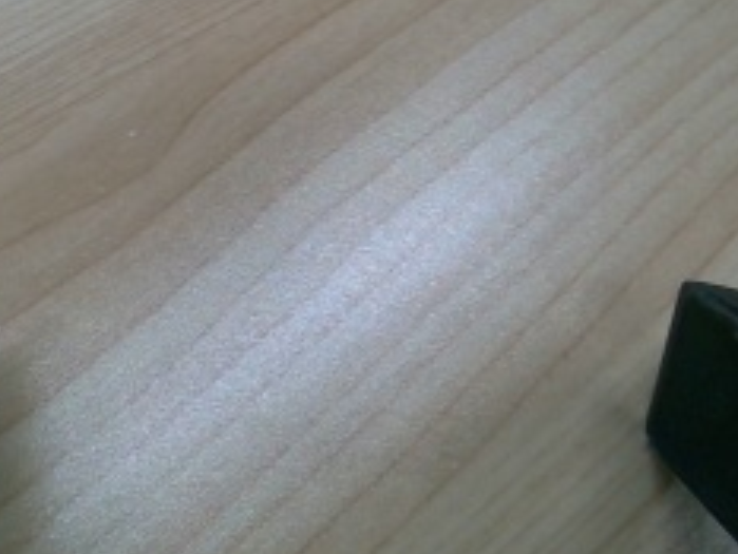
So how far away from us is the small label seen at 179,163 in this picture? I can't spot any small label.
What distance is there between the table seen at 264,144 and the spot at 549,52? Somewhere around 2.2in.
